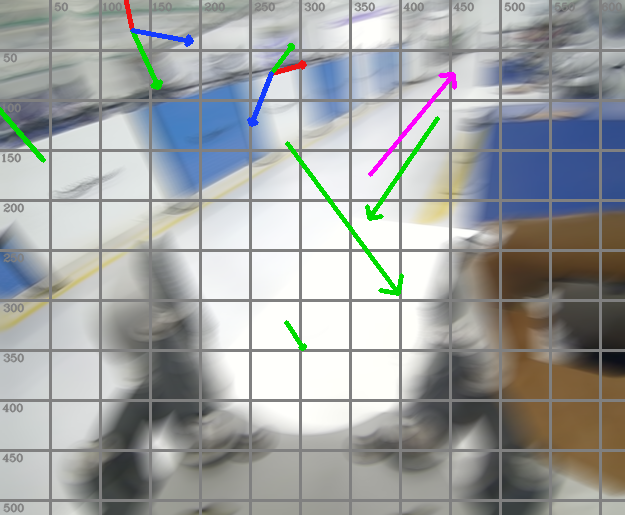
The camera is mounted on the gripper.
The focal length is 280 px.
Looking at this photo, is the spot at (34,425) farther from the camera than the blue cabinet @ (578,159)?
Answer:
Yes.
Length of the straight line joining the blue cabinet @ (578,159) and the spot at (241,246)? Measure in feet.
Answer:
Approximately 6.4 ft.
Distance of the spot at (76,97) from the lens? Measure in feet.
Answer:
Its depth is about 14.0 ft.
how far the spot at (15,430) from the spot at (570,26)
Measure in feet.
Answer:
Straight line: 23.2 ft.
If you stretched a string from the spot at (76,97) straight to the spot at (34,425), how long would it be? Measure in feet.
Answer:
Around 17.3 ft, point to point.
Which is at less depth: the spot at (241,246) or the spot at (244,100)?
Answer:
Pretty sure it's the spot at (241,246).
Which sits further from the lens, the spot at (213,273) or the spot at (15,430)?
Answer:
My answer is the spot at (213,273).
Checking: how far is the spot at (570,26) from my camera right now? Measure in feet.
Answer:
The camera is 11.9 ft from the spot at (570,26).
